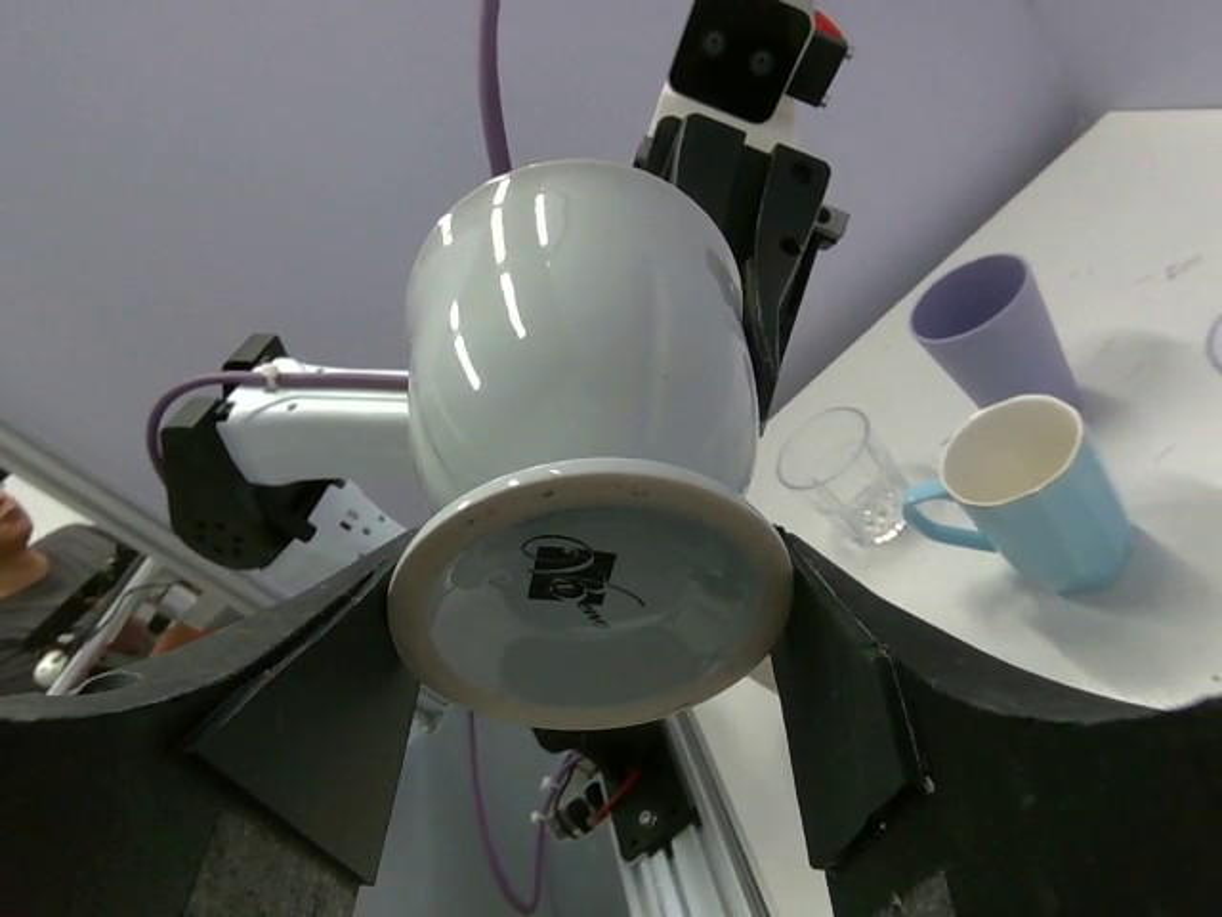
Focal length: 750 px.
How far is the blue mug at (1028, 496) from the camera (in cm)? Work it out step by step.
Actual size ≈ 9.7 cm
Opposite edges: (1004, 554), (1067, 403)
Size in the image = √((1067 − 1004)² + (554 − 403)²) = 164 px
Depth = focal length × actual size / size in the image = 750 × 9.7 / 164 = 44.4 cm
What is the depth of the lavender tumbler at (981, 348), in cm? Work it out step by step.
Actual size ≈ 7.7 cm
Opposite edges: (942, 364), (1051, 322)
Size in the image = √((1051 − 942)² + (364 − 322)²) = 117 px
Depth = focal length × actual size / size in the image = 750 × 7.7 / 117 = 49.4 cm
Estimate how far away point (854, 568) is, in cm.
61.4
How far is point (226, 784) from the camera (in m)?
0.074
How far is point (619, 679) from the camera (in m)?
0.132
